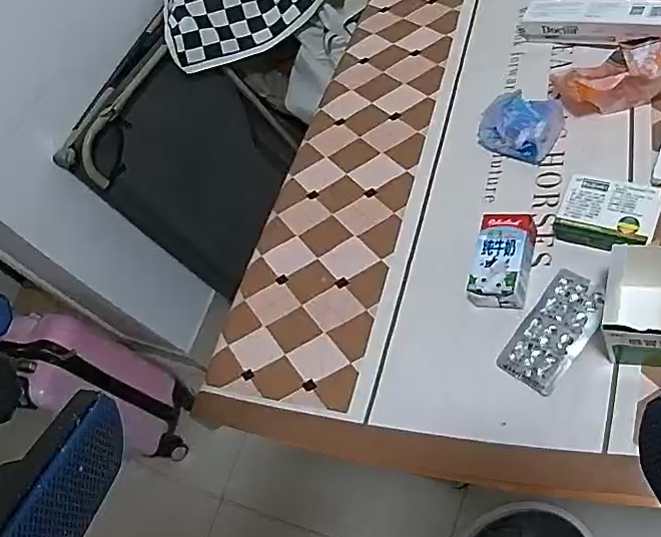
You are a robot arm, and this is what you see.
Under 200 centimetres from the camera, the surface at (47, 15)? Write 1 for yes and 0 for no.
1
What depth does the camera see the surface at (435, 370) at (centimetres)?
55.8 centimetres.
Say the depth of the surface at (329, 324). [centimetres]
64.3 centimetres.
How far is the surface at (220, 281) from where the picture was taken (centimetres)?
155.7 centimetres.
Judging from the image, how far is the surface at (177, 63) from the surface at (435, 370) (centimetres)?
97.4 centimetres.
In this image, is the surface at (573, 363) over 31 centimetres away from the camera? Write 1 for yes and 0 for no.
1
